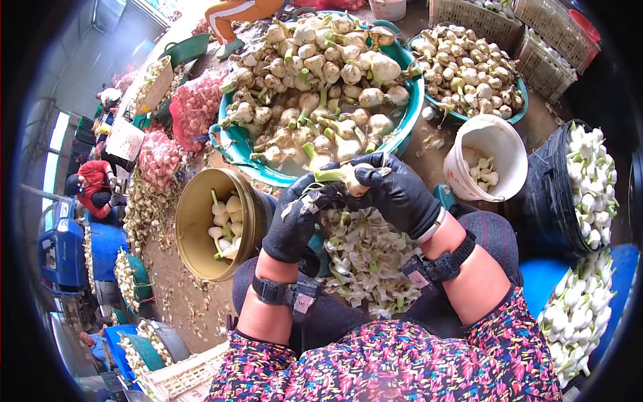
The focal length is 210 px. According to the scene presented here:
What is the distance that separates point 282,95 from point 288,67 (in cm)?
10.8

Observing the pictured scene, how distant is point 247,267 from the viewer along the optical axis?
0.35 meters

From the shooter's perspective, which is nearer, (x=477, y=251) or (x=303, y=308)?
(x=477, y=251)

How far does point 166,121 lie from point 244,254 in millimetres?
1553

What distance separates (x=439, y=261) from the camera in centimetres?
22.9

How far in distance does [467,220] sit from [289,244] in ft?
0.99

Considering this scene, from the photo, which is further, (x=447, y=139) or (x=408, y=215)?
(x=447, y=139)

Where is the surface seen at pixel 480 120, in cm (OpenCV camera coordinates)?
(45.4, -24.2, 47.7)

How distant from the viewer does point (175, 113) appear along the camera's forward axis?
83.5 centimetres

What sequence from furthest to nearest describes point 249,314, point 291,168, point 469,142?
point 469,142
point 291,168
point 249,314

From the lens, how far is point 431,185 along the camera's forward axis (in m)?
0.70

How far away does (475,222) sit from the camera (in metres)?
0.28

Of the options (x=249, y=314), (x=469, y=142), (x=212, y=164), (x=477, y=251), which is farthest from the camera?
(x=212, y=164)

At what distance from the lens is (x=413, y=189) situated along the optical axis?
0.23 m

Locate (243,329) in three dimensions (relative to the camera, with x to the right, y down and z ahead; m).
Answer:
(-0.135, 0.197, 0.247)

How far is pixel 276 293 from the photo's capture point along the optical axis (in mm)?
262

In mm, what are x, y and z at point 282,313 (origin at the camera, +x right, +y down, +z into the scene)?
(-74, 169, 268)

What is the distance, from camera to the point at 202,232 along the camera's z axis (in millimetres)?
589

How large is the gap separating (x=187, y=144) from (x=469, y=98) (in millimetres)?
1359

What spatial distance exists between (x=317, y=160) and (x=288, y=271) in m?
0.26

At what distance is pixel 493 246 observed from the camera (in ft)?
0.76

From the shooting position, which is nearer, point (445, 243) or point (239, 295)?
point (445, 243)

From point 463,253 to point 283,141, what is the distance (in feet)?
1.46
